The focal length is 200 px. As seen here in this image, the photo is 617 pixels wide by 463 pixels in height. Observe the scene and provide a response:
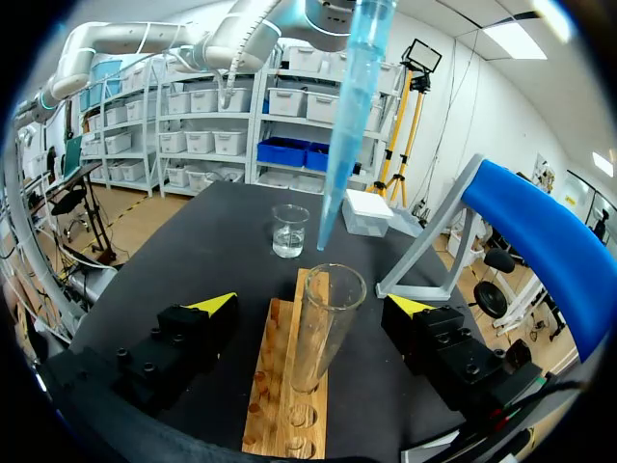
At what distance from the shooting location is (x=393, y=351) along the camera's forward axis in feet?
0.765

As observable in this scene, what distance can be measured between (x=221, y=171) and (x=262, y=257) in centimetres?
187.5

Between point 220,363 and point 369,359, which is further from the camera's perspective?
point 369,359

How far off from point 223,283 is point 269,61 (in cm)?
178.4

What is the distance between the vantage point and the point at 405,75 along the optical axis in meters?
1.210

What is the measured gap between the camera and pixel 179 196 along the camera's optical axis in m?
2.016

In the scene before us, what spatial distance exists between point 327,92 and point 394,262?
1917 mm

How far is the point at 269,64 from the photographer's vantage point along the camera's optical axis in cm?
129.0

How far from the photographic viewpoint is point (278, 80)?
1.659 meters

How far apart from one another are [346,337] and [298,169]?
158.4 centimetres

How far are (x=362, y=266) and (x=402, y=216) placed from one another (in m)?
0.259

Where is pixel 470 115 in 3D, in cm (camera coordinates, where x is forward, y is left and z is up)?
(172.1, -203.0, 141.6)

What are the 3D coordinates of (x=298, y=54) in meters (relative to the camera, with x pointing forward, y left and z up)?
(1.202, 0.116, 1.373)

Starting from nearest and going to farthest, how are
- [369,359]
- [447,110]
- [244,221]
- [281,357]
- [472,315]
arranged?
[281,357], [369,359], [472,315], [244,221], [447,110]

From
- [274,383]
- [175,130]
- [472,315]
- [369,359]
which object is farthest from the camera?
[175,130]

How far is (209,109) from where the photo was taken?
149.9cm

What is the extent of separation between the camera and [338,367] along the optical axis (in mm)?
209

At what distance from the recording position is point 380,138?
5.061 feet

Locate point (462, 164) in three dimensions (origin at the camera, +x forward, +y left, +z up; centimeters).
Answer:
(207.5, -198.1, 81.1)

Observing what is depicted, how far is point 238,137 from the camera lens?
164.1cm

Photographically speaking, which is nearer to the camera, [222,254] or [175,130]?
[222,254]

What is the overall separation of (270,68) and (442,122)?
196.8cm

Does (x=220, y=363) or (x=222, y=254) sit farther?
(x=222, y=254)
